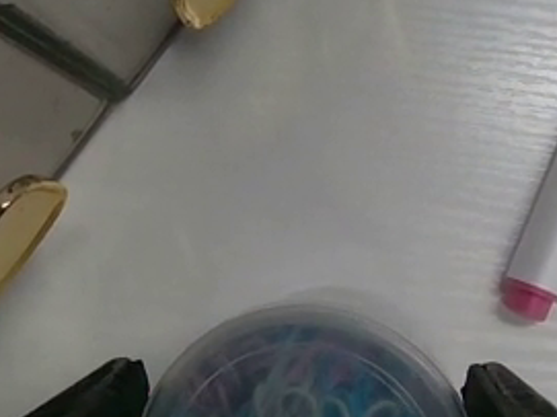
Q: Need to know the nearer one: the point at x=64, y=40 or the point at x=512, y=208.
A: point at x=64, y=40
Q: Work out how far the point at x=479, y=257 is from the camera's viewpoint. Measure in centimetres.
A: 17.8
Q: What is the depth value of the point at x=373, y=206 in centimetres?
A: 18.2
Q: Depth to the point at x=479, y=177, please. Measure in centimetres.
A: 17.9
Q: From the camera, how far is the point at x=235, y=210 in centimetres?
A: 18.6
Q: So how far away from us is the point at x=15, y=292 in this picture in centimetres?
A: 19.1
